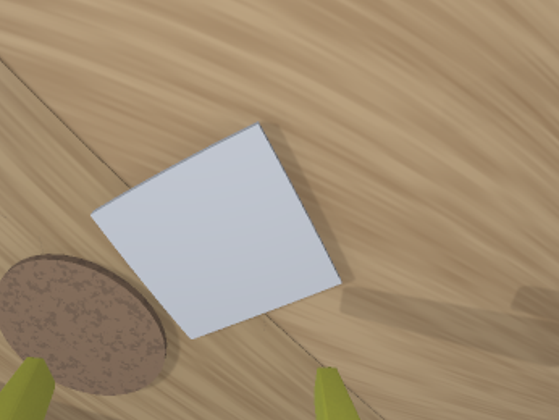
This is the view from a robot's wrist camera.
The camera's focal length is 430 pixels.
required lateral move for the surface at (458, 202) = Right
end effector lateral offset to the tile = Right: 0.8 centimeters
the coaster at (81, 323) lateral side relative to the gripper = Left
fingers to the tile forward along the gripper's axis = 5.7 centimeters
